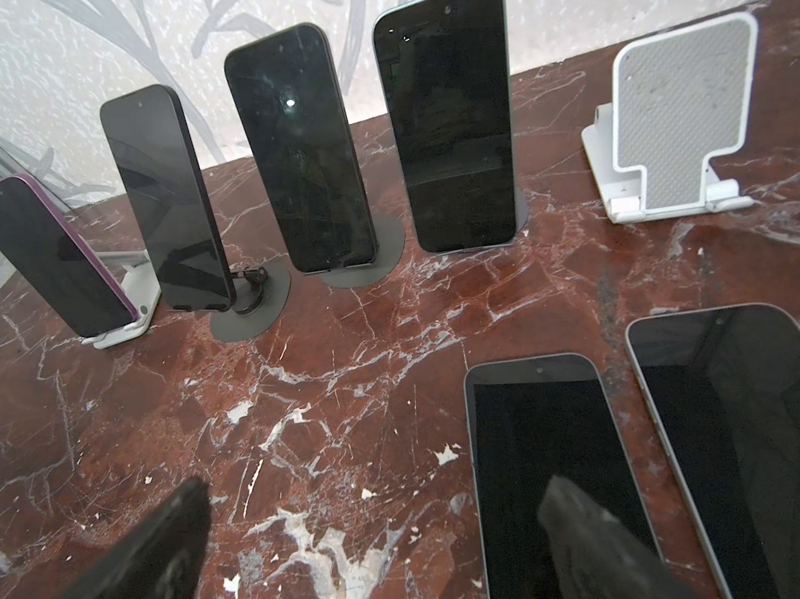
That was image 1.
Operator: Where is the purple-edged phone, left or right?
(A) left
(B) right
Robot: (A)
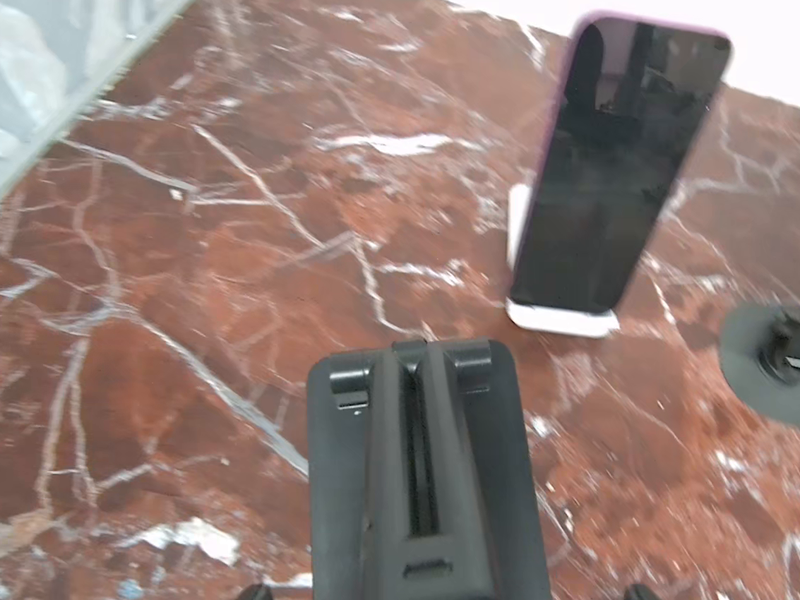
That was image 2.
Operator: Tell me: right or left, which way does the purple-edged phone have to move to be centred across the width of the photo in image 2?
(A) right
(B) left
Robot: (B)
